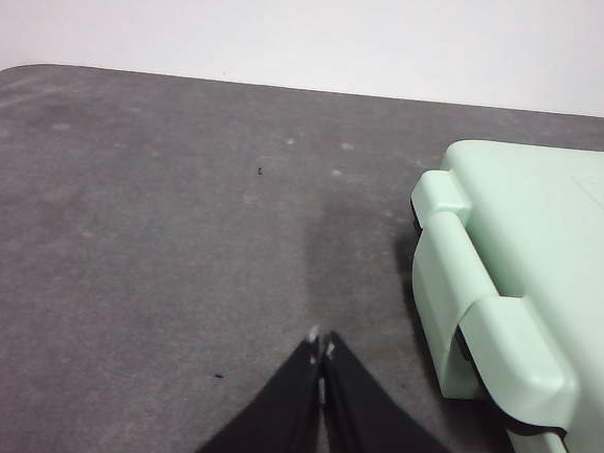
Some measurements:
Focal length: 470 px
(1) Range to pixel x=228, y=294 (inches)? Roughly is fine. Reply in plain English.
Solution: In camera coordinates, pixel x=228, y=294 has a depth of 12 inches.
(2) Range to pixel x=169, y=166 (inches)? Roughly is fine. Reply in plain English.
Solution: In camera coordinates, pixel x=169, y=166 has a depth of 18 inches.
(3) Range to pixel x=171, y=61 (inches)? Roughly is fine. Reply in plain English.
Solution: In camera coordinates, pixel x=171, y=61 has a depth of 26 inches.
